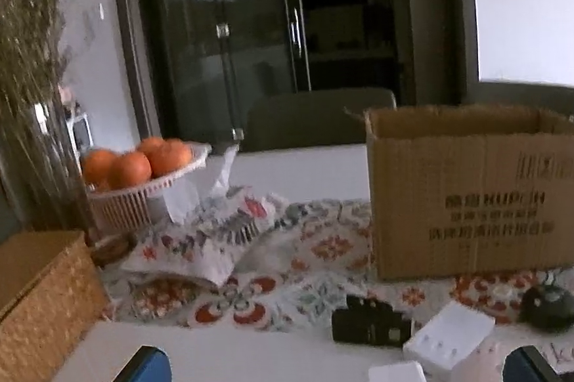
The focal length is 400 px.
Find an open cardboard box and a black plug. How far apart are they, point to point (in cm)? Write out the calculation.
Open cardboard box: at (480, 196), depth ≈ 36.1 cm
Black plug: at (372, 322), depth ≈ 33.4 cm
Offset across the image ≈ 15.2 cm
Depth offset = 36.1 − 33.4 = 2.7 cm
Straight-line distance = √(offset across the image² + depth offset²) = √(15.2² + 2.7²) = 15.4 cm
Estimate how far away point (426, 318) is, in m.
0.366
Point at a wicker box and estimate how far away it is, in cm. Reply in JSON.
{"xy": [0, 334], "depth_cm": 25.6}
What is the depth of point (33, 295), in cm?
30.3
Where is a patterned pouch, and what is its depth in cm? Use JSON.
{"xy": [211, 242], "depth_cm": 43.0}
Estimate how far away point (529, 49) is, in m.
1.439
